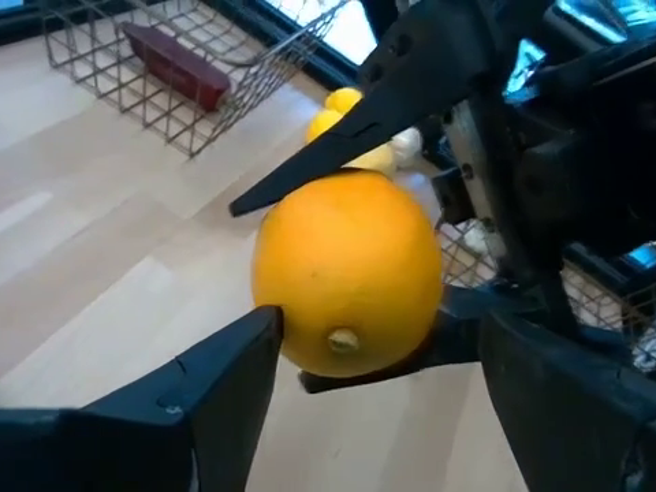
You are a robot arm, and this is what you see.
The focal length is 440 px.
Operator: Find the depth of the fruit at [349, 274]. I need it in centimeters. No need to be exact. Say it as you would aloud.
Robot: eleven centimetres
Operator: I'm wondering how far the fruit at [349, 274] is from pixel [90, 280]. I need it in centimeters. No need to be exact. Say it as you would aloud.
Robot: twenty-six centimetres
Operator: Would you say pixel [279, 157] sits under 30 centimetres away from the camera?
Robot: no
